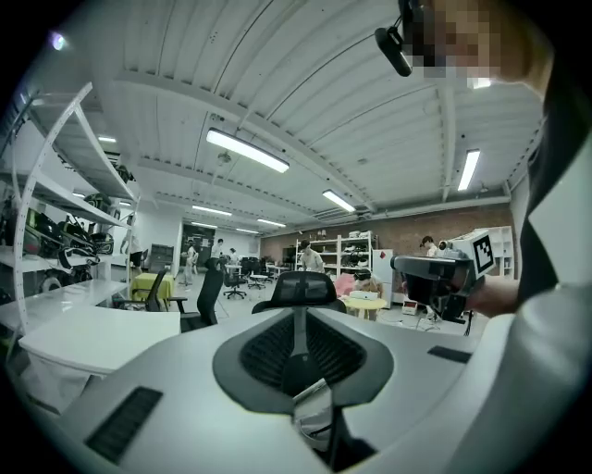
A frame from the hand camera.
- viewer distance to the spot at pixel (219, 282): 52 inches
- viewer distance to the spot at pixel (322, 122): 60 inches
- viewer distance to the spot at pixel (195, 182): 117 inches
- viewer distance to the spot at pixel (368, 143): 69 inches
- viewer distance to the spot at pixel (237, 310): 105 inches
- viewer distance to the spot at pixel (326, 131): 65 inches
